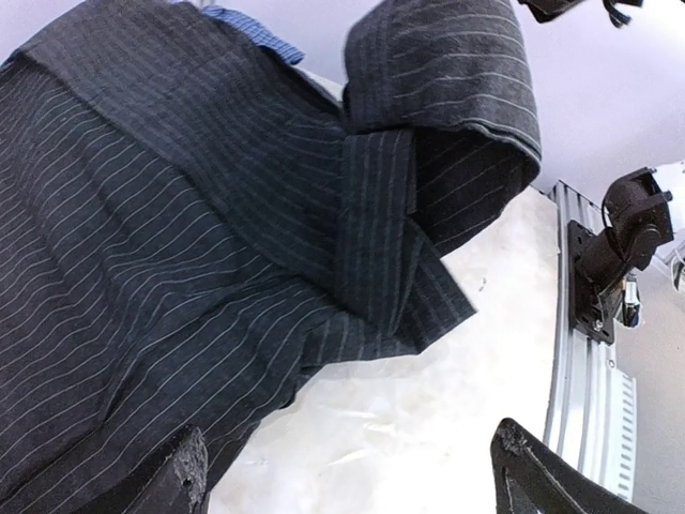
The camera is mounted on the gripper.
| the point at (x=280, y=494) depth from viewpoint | 197 millimeters |
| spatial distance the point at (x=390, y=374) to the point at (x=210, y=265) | 151 millimeters |
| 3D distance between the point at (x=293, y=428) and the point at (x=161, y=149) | 220 millimeters |
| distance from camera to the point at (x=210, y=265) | 244 millimeters |
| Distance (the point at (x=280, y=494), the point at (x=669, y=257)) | 741 millimeters |
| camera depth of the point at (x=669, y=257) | 524 millimeters |
